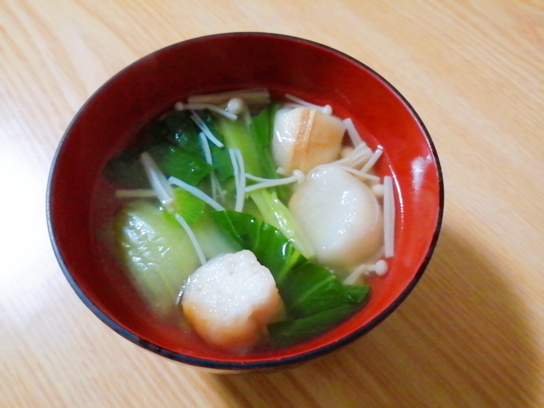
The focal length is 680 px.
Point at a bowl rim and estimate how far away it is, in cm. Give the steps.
Position in the image: (255, 363)
Edges: (51, 243), (442, 211)
Span in pixels = sqrt((442 - 51)**2 + (243 - 211)**2) = 392 px
Physical span ~ 10.2 cm
Depth = focal length * physical span / span in pixels = 680 * 10.2 / 392 = 17.7 cm
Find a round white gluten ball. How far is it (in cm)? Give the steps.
Position in the image: (337, 217)
Edges: (311, 171), (364, 259)
Span in pixels = sqrt((364 - 311)**2 + (259 - 171)**2) = 103 px
Physical span ~ 3.3 cm
Depth = focal length * physical span / span in pixels = 680 * 3.3 / 103 = 21.8 cm
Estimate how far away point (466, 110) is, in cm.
25.7
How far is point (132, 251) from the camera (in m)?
0.214
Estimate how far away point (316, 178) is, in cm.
22.6
